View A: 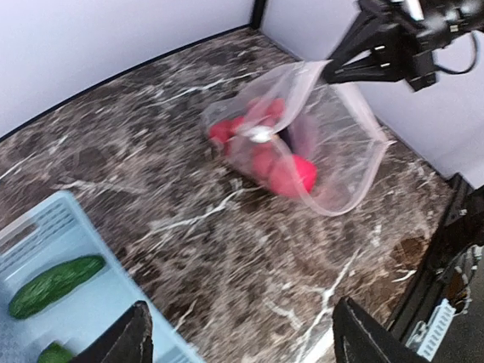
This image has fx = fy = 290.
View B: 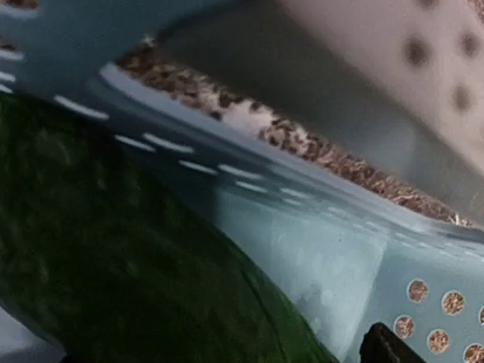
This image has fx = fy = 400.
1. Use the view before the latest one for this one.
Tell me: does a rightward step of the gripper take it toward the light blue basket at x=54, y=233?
No
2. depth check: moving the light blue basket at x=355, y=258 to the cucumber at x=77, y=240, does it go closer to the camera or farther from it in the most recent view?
closer
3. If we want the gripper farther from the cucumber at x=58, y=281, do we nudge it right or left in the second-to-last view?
right
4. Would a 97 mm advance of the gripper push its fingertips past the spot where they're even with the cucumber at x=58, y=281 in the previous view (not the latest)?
No
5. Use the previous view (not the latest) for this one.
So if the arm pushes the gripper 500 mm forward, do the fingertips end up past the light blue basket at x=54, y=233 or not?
Yes
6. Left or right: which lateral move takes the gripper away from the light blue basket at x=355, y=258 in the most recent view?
left
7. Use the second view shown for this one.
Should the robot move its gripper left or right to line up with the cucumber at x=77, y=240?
left
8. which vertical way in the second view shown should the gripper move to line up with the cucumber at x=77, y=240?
up
